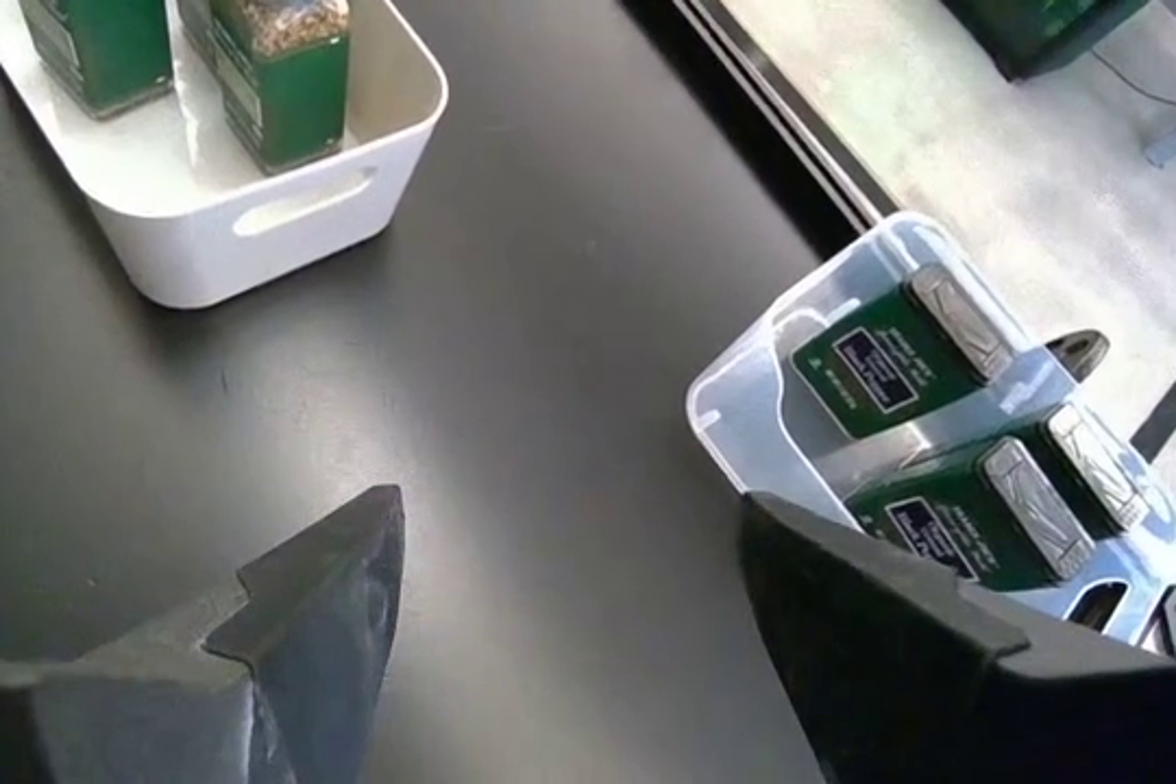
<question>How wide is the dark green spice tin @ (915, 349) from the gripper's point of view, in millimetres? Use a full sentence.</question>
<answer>From the image, the width of the dark green spice tin @ (915, 349) is estimated at 56 millimetres.</answer>
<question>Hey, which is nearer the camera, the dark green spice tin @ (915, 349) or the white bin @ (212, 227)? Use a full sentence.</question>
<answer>Between the dark green spice tin @ (915, 349) and the white bin @ (212, 227), the lens is nearest to the white bin.</answer>
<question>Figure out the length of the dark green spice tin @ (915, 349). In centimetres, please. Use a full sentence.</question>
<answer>Measured end to end, the dark green spice tin @ (915, 349) is approximately 8.4 centimetres.</answer>
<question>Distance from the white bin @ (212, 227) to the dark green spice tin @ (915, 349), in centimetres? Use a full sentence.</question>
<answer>The distance of the dark green spice tin @ (915, 349) from the white bin @ (212, 227) is about 30.0 centimetres.</answer>
